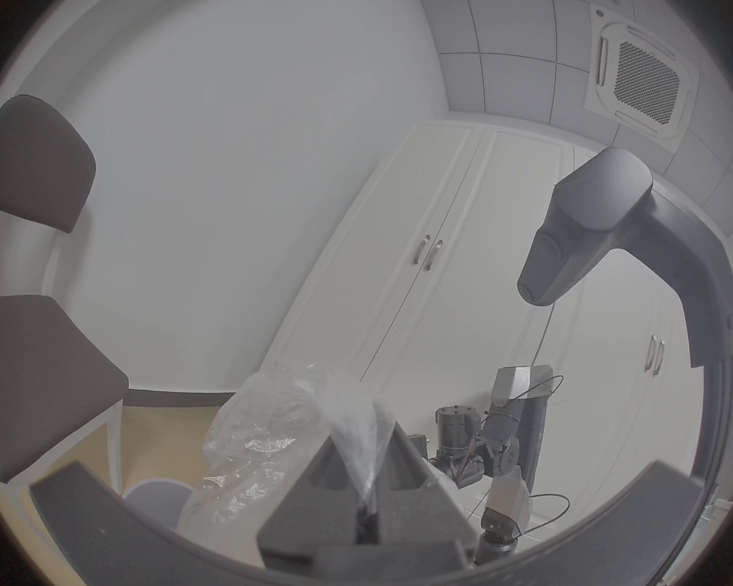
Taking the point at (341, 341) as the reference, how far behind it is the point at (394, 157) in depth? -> 18.6 centimeters
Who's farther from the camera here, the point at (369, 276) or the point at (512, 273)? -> The point at (369, 276)
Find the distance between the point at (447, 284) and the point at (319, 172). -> 75.9 centimeters
